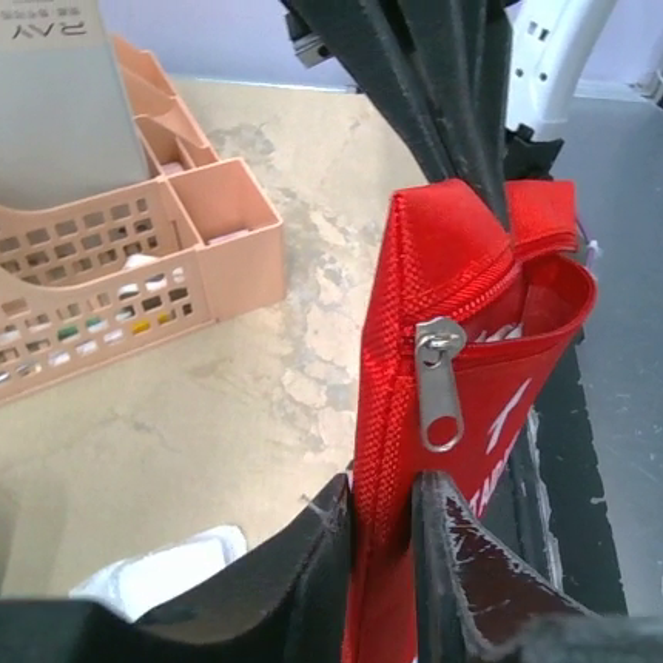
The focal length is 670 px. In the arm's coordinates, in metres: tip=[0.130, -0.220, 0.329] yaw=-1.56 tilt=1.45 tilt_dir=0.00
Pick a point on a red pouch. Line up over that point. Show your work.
Red pouch: pixel (475, 284)
Spot straight below the gripper: (394, 488)
Offset right in the image: about 0.013 m
Offset up in the image: about 0.025 m
Image right, in the arm's axes = (cos(yaw), sin(yaw)) = (cos(-1.56), sin(-1.56)) = (0.011, -1.000)
Image up, in the arm's axes = (-sin(yaw), cos(yaw)) = (1.000, 0.011)
Move = offset right * image right + offset up * image up = 0.013 * (0.011, -1.000) + 0.025 * (1.000, 0.011) = (0.025, -0.013) m
Goal = tip + move = (0.130, -0.220) + (0.025, -0.013) = (0.155, -0.233) m
Distance to move = sqrt(0.025^2 + (-0.013)^2) = 0.028 m
Lined up before moving (within 0.02 m)? 0.028 >= 0.02, so no
